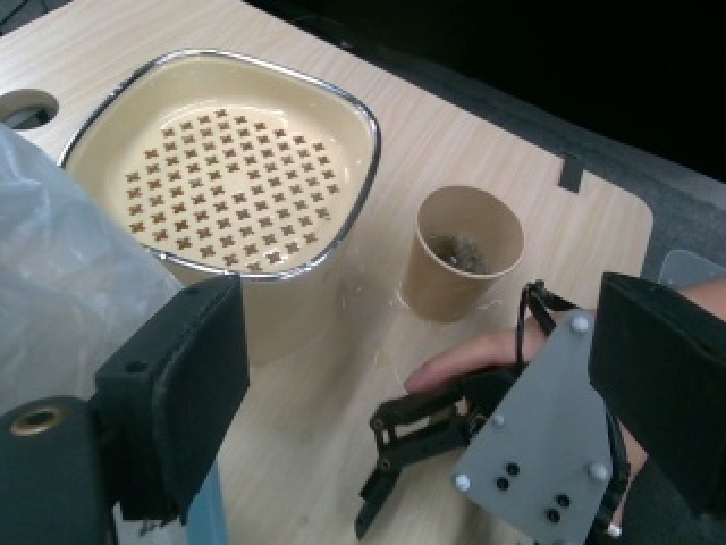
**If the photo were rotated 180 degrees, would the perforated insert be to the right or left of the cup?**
right

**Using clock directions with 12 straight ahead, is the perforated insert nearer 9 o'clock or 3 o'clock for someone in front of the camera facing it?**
3 o'clock

